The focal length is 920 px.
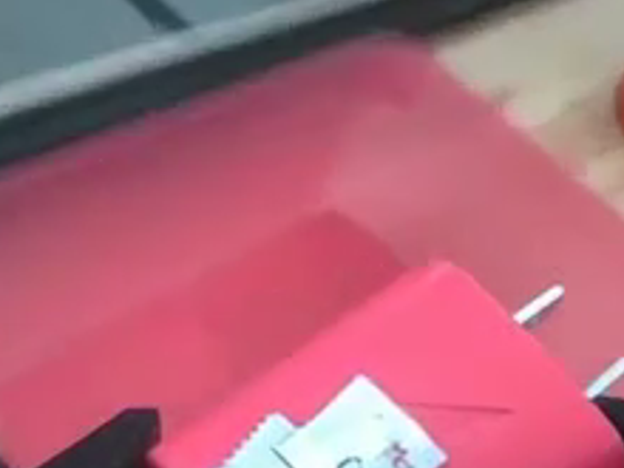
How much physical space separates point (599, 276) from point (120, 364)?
15.2 centimetres

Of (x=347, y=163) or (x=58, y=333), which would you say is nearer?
(x=58, y=333)

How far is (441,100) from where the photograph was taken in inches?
12.55

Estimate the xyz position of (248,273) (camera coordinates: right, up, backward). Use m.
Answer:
(-0.021, -0.014, -0.307)

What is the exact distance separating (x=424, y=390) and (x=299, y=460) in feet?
0.04

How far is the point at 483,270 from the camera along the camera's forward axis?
32.8 cm

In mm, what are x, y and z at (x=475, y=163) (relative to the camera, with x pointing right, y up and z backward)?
(56, 24, -318)

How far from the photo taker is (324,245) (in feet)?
1.07

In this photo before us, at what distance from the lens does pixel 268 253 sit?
1.035ft

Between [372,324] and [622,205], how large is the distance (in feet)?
1.09

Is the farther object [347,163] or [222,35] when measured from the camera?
[222,35]

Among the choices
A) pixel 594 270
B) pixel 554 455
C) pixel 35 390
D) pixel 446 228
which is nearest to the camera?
pixel 554 455

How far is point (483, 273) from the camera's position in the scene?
1.076 feet

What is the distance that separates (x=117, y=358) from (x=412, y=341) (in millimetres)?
194

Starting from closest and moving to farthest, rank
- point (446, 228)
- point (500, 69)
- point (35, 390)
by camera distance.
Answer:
point (35, 390)
point (446, 228)
point (500, 69)

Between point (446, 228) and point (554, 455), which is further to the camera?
point (446, 228)

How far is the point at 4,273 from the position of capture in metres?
0.25

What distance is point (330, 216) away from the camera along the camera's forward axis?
33.6cm

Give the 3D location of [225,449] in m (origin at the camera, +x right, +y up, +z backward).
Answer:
(-0.008, -0.020, -0.082)

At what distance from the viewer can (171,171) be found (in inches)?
10.51

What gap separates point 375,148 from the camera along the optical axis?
339 mm

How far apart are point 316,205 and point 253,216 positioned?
33mm
